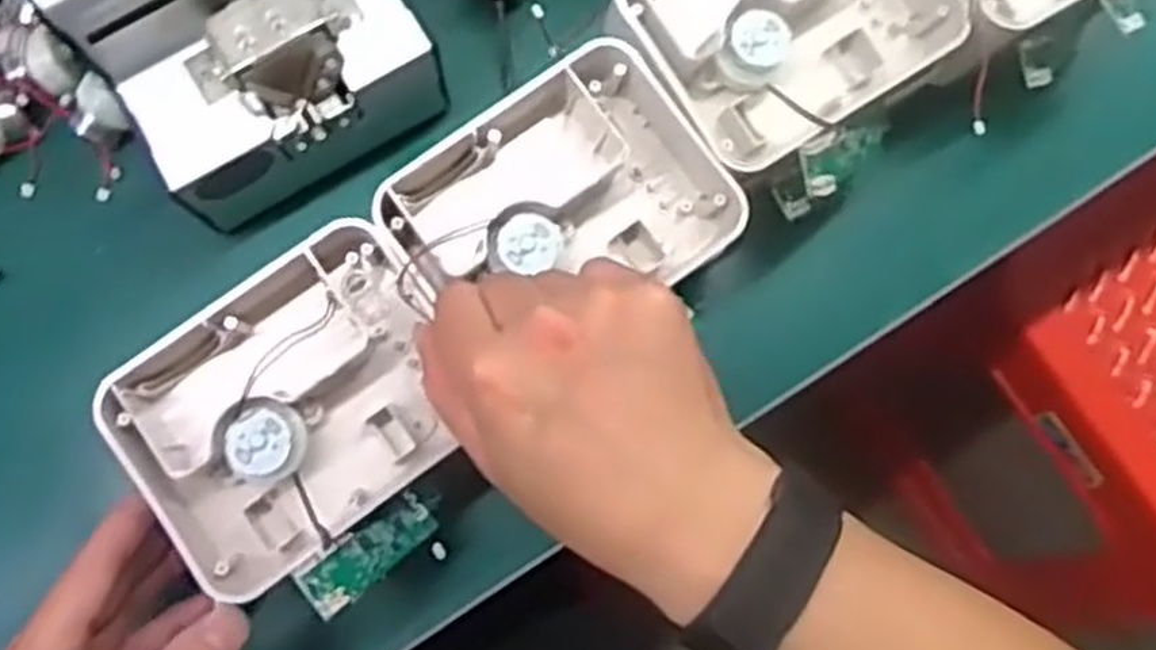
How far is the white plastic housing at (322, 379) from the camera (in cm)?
41.9
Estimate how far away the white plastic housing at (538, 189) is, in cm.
43.4
